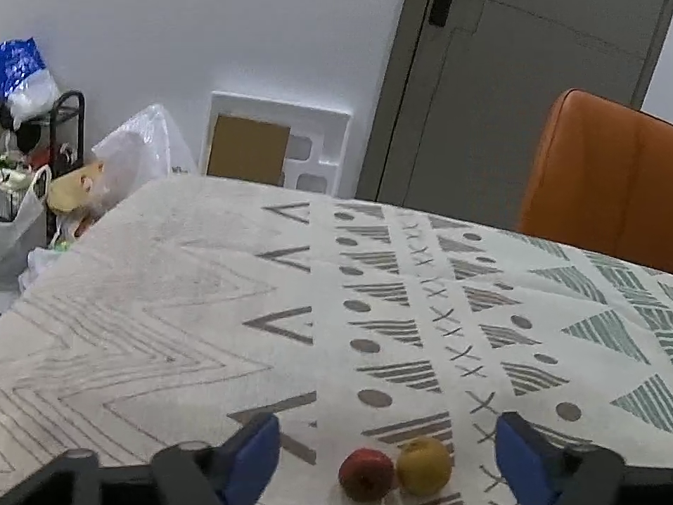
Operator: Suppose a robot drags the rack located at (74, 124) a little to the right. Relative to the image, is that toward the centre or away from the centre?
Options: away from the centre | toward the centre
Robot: toward the centre
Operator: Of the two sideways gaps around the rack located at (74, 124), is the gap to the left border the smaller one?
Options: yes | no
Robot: yes
